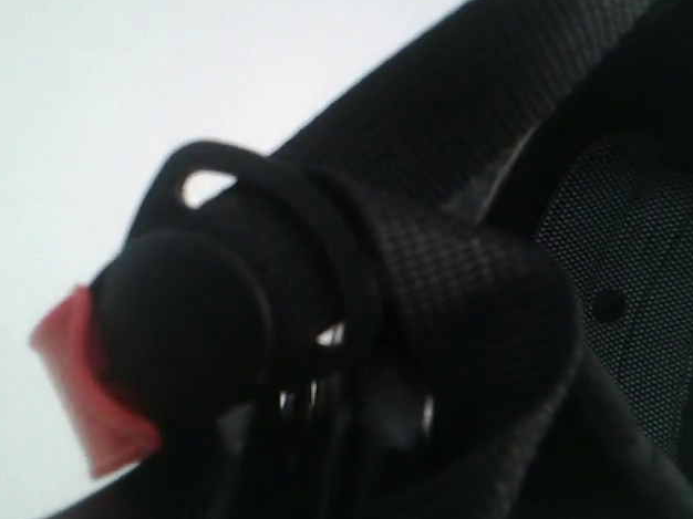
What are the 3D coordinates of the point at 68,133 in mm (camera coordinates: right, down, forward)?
(-214, -97, 419)

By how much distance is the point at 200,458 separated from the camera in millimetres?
74

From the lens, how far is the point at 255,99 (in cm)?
43.3

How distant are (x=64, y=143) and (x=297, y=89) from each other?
184mm

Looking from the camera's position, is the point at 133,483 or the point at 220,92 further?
the point at 220,92

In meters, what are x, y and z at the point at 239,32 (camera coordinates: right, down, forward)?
(-0.085, -0.180, 0.427)

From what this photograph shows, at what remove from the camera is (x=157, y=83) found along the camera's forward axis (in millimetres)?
422

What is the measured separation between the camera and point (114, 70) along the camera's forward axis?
41.8cm

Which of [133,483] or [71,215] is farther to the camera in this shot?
[71,215]

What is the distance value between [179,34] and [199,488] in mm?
424

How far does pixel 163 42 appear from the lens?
421mm

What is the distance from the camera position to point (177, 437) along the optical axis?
73mm

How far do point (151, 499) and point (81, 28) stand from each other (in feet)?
1.447

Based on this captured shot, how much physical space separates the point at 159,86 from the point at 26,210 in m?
0.141

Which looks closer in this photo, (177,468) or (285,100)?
(177,468)

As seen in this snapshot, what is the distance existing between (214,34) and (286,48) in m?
0.057

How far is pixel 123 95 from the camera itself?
420mm

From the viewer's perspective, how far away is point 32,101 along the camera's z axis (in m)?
0.413

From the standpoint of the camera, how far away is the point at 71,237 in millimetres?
429

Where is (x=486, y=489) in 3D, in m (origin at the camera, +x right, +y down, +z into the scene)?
(0.017, 0.027, 0.067)

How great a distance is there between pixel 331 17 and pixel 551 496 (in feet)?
1.418
